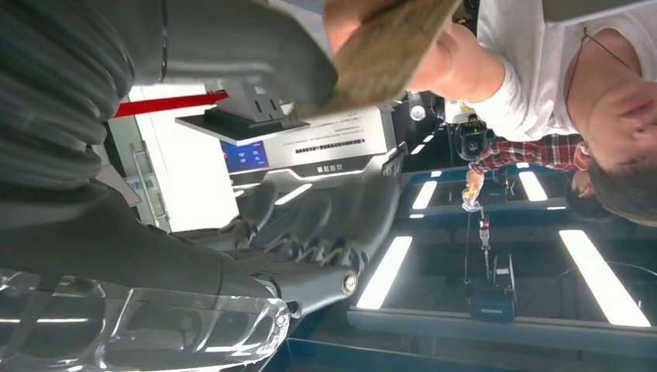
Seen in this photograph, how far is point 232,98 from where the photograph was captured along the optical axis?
4.172ft

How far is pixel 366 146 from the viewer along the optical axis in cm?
501.7

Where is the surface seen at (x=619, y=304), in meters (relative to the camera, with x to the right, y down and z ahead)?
(1.770, 0.692, 2.008)

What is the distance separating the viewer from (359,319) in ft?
8.038

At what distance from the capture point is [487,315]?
6.863 feet

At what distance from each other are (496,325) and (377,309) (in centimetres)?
77.3

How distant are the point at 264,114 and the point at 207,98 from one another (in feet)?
0.742

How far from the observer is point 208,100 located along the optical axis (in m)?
1.283

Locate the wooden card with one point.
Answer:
(386, 43)

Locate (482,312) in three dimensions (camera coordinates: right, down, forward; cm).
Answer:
(97.4, 77.2, 209.4)

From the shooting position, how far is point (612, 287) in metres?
2.107

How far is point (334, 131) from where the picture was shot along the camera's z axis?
16.913 feet

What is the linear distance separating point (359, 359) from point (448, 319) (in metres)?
0.643

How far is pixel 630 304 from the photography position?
1.979 meters

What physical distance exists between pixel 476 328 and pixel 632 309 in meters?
0.877
